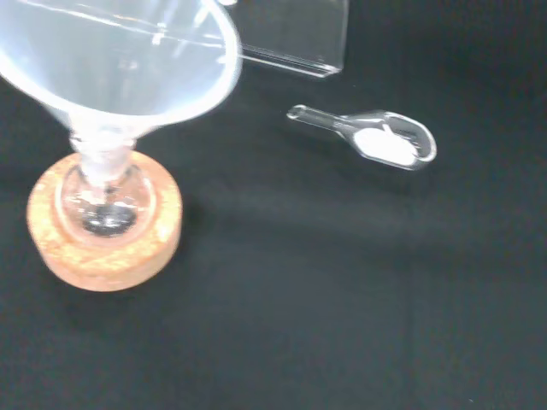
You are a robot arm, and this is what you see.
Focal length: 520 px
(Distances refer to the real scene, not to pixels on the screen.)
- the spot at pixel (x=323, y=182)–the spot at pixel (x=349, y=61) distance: 120 millimeters
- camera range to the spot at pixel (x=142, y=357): 281 millimeters
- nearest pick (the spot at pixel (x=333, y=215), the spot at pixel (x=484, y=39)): the spot at pixel (x=333, y=215)
